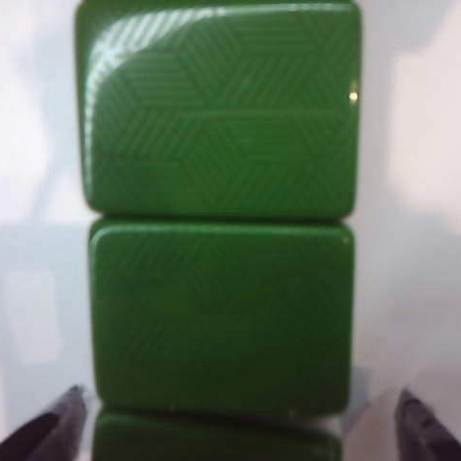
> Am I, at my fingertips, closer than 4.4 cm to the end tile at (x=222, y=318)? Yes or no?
yes
